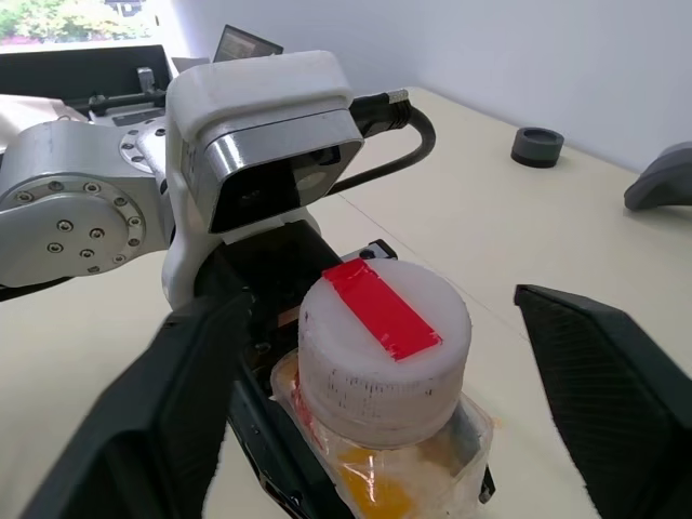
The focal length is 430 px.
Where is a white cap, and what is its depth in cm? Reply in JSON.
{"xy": [383, 402], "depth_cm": 9.5}
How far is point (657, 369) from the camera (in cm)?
6.5
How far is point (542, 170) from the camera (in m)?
0.592
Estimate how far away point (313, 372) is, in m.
0.103
